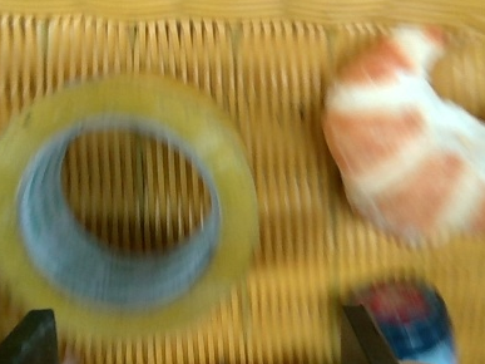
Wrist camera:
(1) Looking at the photo, should the gripper move up or down to increase its distance from the croissant?
Solution: down
(2) Is it left or right that the tape needs to move in order to be horizontally centred in the image?
Solution: right
(3) I need the croissant lined up with the gripper without moving the gripper. Should I move it left or right, as it appears in the image?
Solution: left
(4) The tape remains still. In the picture, must the croissant travel down or up to get to it?
Solution: down
